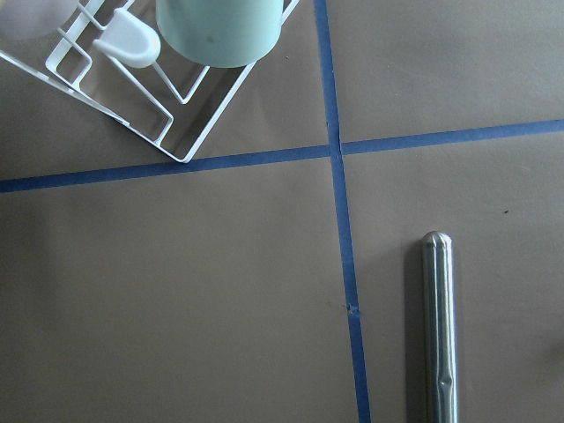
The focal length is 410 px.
Question: please estimate depth for point 306,130
a: 143 cm
b: 69 cm
c: 298 cm
d: 33 cm
Answer: d

Question: How far does the camera sit from point 192,322?
a: 13 cm
b: 33 cm
c: 8 cm
d: 21 cm
Answer: b

Question: distance from camera to point 557,405?
a: 16 cm
b: 50 cm
c: 34 cm
d: 24 cm
Answer: c

Question: How far away from the viewer does point 389,246 sit?
a: 34 cm
b: 21 cm
c: 14 cm
Answer: a

Question: what is distance of point 443,196 to the camera
a: 171 cm
b: 34 cm
c: 100 cm
d: 58 cm
Answer: b

Question: Along the viewing direction, how far away is point 501,28?
a: 7 cm
b: 71 cm
c: 15 cm
d: 33 cm
Answer: d

